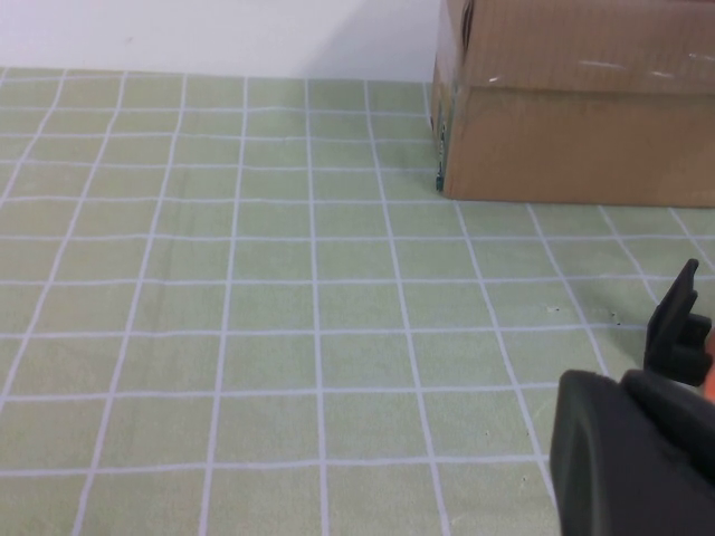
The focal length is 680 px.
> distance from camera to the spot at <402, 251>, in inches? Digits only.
16.3
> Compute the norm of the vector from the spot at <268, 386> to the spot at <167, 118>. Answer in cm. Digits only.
26.9
